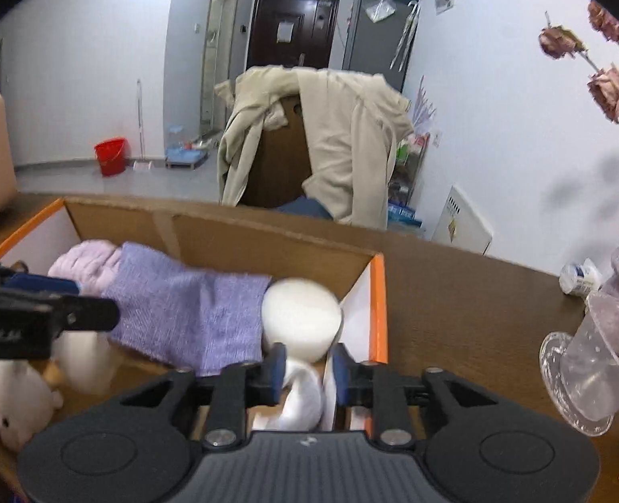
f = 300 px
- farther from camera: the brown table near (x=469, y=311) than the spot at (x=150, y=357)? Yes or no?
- Yes
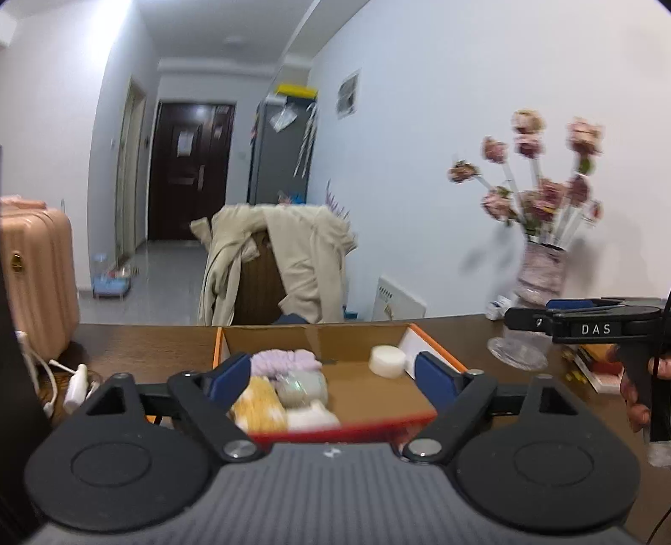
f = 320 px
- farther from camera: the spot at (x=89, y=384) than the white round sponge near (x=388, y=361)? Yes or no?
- No
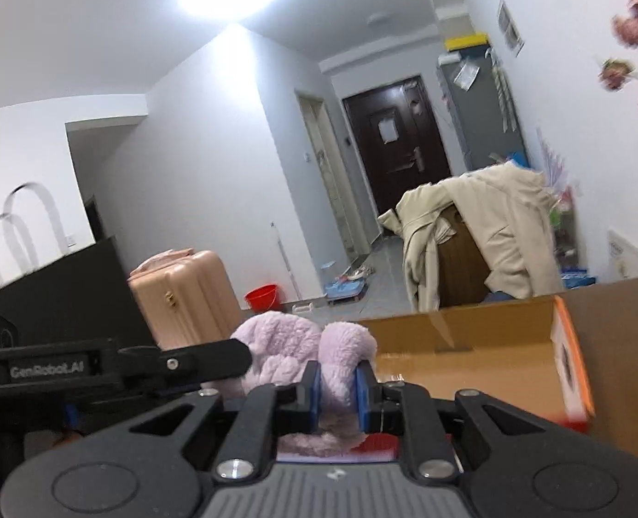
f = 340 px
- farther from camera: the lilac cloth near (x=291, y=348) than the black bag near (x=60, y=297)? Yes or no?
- No
